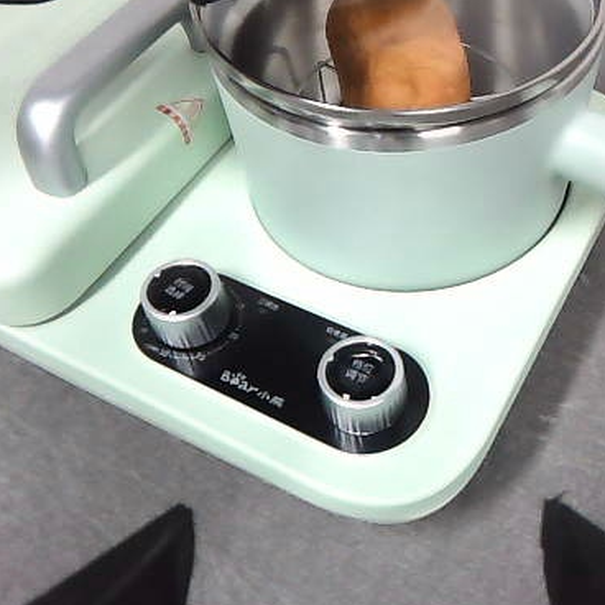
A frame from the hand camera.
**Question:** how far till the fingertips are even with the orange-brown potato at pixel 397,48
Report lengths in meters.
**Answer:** 0.205

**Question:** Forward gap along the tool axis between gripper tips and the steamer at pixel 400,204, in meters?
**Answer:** 0.175

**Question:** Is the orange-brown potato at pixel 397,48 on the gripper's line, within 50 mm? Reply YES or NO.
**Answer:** NO.

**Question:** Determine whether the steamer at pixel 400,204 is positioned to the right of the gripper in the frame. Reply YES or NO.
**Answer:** YES.

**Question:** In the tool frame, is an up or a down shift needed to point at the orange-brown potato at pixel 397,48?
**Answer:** up

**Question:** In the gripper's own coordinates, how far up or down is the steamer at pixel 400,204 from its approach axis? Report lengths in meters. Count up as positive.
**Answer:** 0.022

